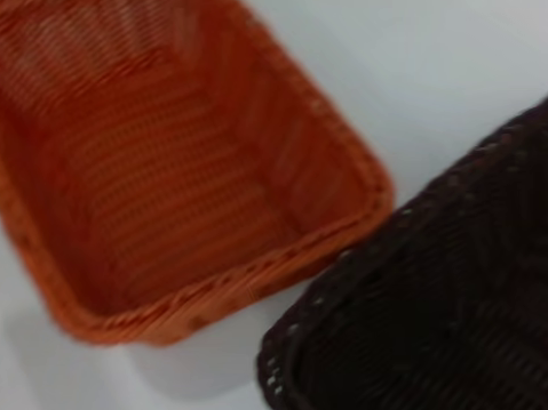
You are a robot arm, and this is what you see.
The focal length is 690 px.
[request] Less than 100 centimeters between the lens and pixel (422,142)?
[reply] yes
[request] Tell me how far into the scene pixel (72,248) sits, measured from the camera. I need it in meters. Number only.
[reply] 0.441
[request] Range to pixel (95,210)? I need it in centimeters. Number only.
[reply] 48.2
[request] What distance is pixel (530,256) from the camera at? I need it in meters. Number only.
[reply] 0.450
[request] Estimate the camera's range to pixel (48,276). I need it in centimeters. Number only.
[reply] 36.2
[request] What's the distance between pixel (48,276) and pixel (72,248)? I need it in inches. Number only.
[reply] 3.2
